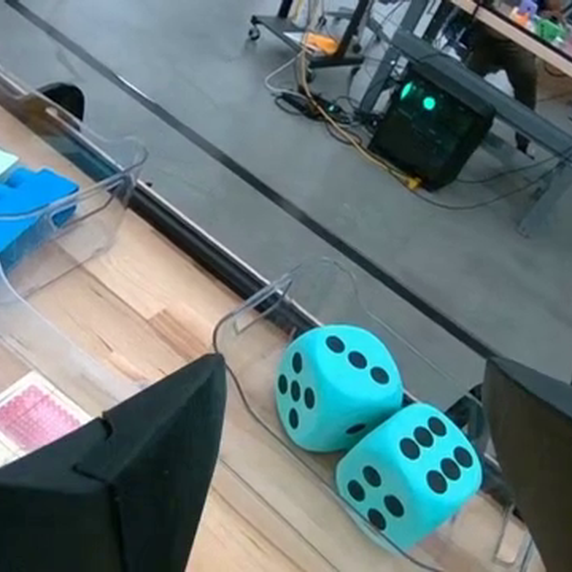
how far r the fingers from the dice at (337, 391)
Use meters.
Roughly 0.289 m.

